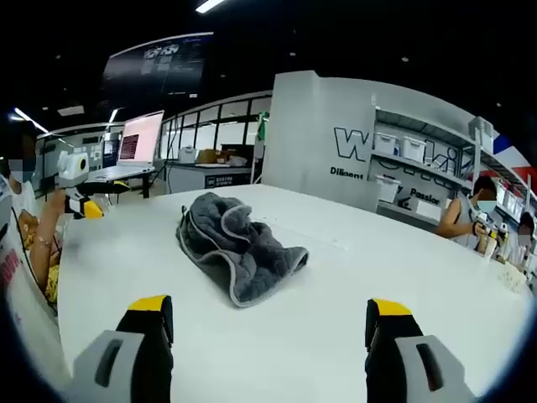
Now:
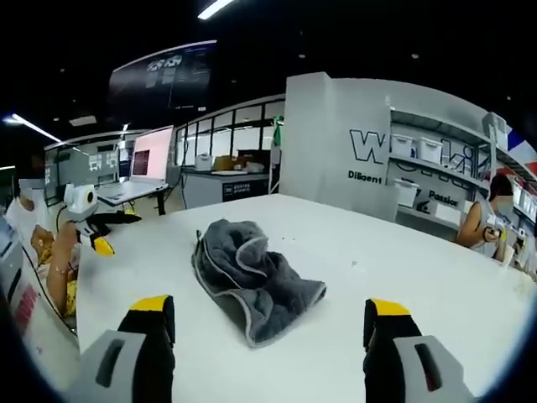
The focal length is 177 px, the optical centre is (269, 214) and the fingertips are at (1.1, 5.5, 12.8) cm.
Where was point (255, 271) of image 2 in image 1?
[239, 237]
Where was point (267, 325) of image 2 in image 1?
[251, 286]
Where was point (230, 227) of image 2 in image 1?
[216, 199]
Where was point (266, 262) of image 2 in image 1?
[249, 230]
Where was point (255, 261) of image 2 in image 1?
[239, 227]
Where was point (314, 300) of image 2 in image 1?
[297, 263]
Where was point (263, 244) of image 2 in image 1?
[247, 212]
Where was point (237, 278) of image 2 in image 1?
[221, 244]
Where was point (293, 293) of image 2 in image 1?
[276, 255]
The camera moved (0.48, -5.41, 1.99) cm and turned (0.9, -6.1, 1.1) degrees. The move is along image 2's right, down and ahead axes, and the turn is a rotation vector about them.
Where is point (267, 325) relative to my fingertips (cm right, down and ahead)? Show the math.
Same point in image 1: (251, 286)
Lens distortion: too large to triangulate
Estimated depth ≈ 21.9 cm
Right of the camera ≈ -0.4 cm
Down from the camera ≈ 15.9 cm
From the fingertips = (right, down, depth) - fingertips = (-0.4, 15.9, 21.9) - (1.1, 5.5, 12.8) = (-1.5, 10.4, 9.1) cm
Would closing now pinch that exact spot? no
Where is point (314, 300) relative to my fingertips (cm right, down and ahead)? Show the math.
Same point in image 1: (297, 263)
Lens distortion: too large to triangulate
Estimated depth ≈ 25.2 cm
Right of the camera ≈ 7.1 cm
Down from the camera ≈ 13.6 cm
From the fingertips = (right, down, depth) - fingertips = (7.1, 13.6, 25.2) - (1.1, 5.5, 12.8) = (6.0, 8.1, 12.4) cm
Would closing now pinch that exact spot? no
